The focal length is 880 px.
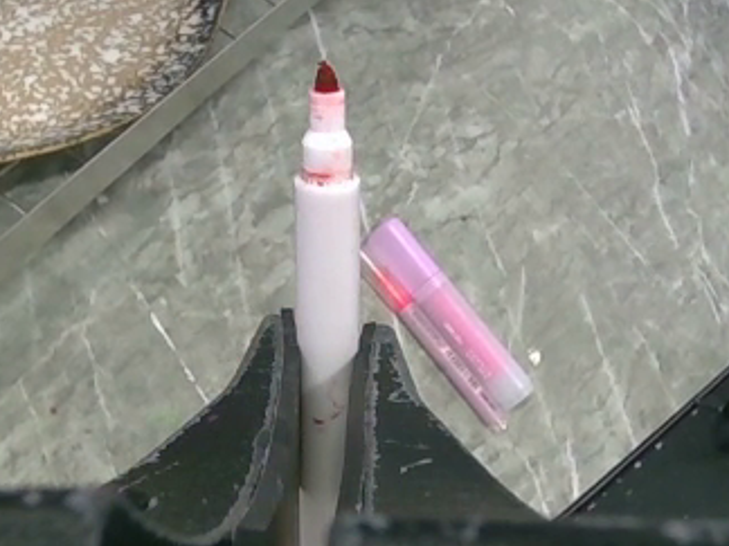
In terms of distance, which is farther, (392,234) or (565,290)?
(565,290)

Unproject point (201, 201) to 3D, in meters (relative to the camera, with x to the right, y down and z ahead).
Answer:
(-0.084, -0.037, 0.456)

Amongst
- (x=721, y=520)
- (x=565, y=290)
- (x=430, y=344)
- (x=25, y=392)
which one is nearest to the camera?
(x=721, y=520)

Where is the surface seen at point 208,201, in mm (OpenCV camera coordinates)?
(-81, -38, 457)

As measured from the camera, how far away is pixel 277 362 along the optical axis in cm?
12.0

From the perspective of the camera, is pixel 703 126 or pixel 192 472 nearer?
pixel 192 472

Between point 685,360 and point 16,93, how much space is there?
1.304ft

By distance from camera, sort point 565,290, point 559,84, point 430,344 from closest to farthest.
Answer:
1. point 430,344
2. point 565,290
3. point 559,84

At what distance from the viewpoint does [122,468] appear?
1.262 feet

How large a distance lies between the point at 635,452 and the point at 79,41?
1.189 feet

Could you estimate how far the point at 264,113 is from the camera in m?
0.495

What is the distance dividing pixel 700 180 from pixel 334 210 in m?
0.549

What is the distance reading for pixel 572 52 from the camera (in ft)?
2.029

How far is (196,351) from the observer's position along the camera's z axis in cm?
41.9

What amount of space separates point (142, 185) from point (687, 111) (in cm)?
40.6

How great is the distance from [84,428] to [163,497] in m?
0.330

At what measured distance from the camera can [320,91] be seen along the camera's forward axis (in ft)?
0.378

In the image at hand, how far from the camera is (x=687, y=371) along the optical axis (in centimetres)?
52.7

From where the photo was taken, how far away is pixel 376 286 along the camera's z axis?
469mm

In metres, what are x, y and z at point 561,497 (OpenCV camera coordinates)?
(0.101, 0.116, 0.457)

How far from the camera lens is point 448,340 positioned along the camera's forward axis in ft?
1.509

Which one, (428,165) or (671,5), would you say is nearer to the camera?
(428,165)

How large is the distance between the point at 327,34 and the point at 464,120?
10.0 centimetres
